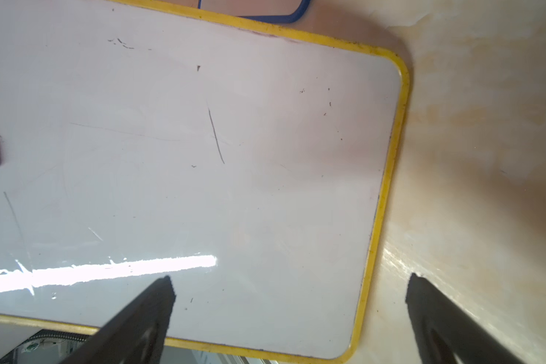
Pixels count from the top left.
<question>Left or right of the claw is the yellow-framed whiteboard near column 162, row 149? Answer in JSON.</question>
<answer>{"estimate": "left"}</answer>
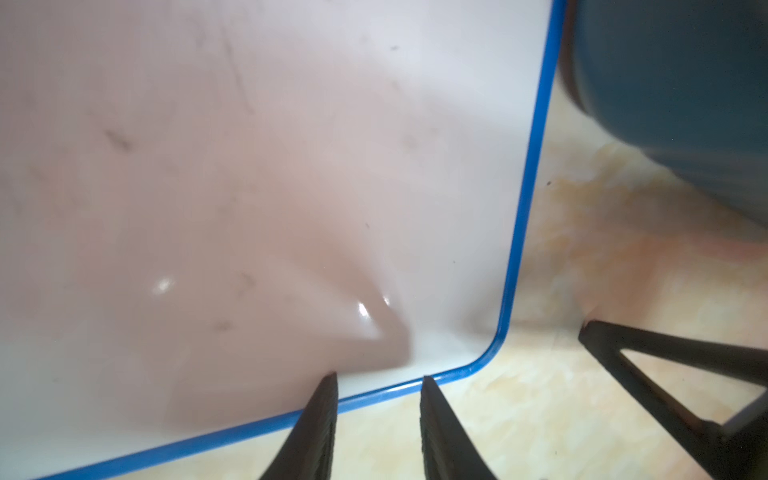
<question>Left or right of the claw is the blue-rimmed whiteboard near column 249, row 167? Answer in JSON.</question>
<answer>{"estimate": "left"}</answer>
